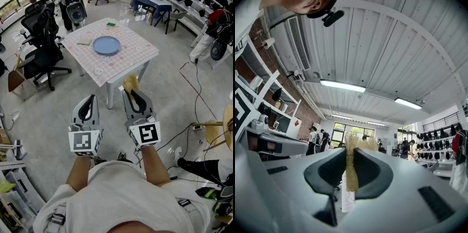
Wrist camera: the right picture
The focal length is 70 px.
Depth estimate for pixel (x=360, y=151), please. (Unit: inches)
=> about 3.7 inches
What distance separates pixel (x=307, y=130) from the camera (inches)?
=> about 134.6 inches
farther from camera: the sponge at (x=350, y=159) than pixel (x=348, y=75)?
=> no
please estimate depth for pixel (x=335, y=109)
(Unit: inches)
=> about 148.2 inches
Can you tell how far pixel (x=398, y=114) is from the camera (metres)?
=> about 3.301 metres
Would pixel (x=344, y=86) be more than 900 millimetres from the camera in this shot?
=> yes
